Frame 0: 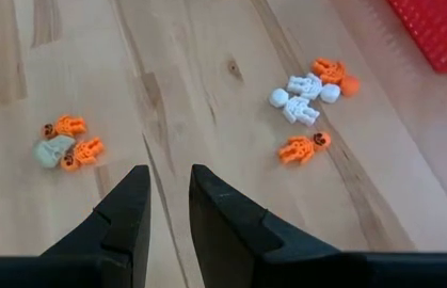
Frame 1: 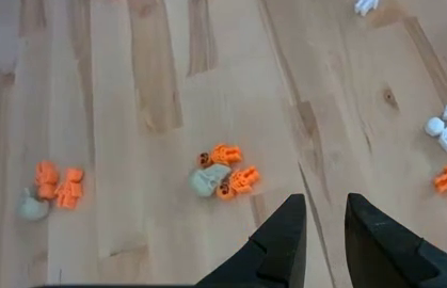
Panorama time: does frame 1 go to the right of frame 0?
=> no
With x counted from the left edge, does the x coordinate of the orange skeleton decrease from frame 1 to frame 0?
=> yes
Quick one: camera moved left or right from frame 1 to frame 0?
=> right
